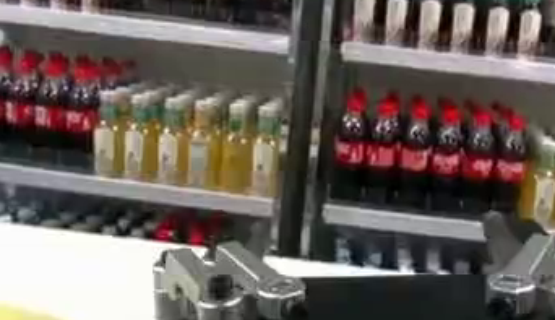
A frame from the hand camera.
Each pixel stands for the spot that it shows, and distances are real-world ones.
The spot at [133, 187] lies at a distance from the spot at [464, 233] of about 0.72 m.
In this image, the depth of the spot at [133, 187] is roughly 1.24 m.
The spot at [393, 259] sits 1.30 m from the camera.
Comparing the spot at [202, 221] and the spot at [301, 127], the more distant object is the spot at [202, 221].
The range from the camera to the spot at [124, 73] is 1.44 m.
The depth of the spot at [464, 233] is 1.11 m.
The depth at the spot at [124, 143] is 1.27 m.
